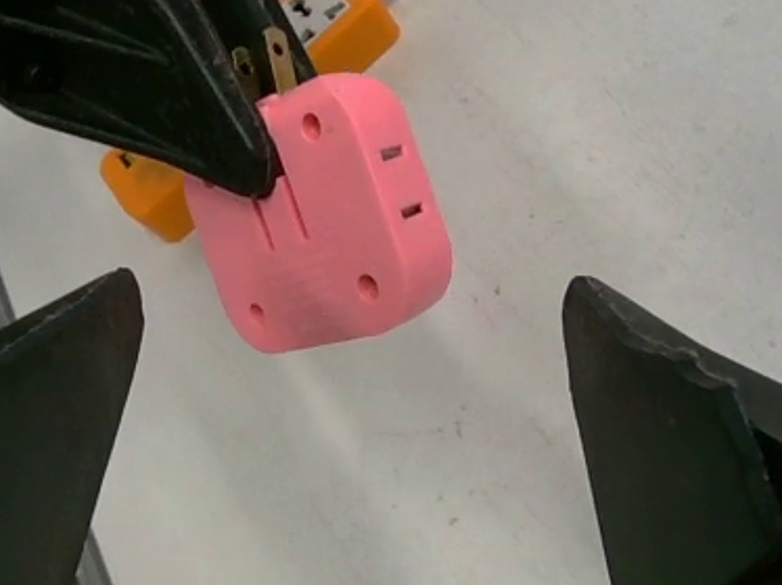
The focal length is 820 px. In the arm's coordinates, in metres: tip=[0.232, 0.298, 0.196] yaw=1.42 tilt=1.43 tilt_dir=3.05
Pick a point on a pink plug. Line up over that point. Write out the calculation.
Pink plug: at (333, 214)
Spot straight below the gripper: (545, 486)
Gap right in the image ≈ -0.010 m
Gap up in the image ≈ 0.025 m
Image right, in the arm's axes = (cos(yaw), sin(yaw)) = (cos(1.42), sin(1.42)) = (0.150, 0.989)
Image up, in the arm's axes = (-sin(yaw), cos(yaw)) = (-0.989, 0.150)
Move = gap right × image right + gap up × image up = -0.010 × (0.150, 0.989) + 0.025 × (-0.989, 0.150) = (-0.026, -0.006) m
Target = tip + move = (0.232, 0.298) + (-0.026, -0.006) = (0.206, 0.292) m
Length of the move = √((-0.026)² + (-0.006)²) = 0.027 m
Lined up before the move (within 0.02 m)? 0.027 ≥ 0.02, so no
